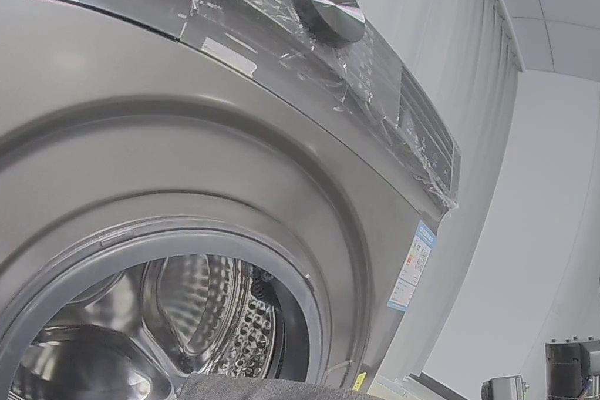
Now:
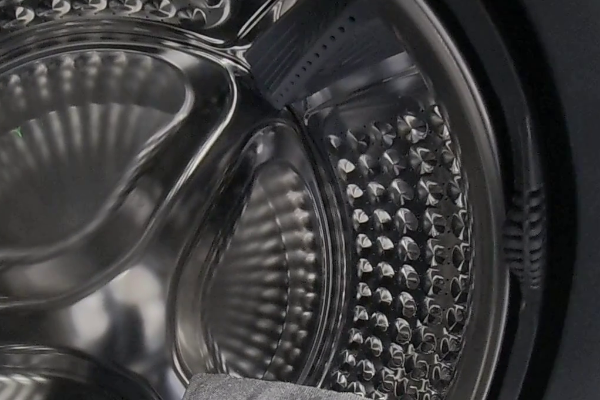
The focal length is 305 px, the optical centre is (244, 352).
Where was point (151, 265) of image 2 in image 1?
[126, 274]
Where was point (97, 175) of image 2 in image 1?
hidden
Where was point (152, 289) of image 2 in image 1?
[128, 284]
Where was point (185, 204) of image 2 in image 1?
hidden
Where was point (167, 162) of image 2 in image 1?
hidden
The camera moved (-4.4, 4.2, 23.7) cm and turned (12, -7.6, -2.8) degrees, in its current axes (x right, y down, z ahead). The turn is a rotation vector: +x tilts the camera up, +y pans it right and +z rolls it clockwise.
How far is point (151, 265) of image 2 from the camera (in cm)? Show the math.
Same point in image 1: (126, 274)
Lens distortion: too large to triangulate
Estimated depth ~ 23.5 cm
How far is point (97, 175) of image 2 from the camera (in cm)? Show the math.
Same point in image 1: hidden, so can't triangulate
Estimated depth ~ 20.6 cm
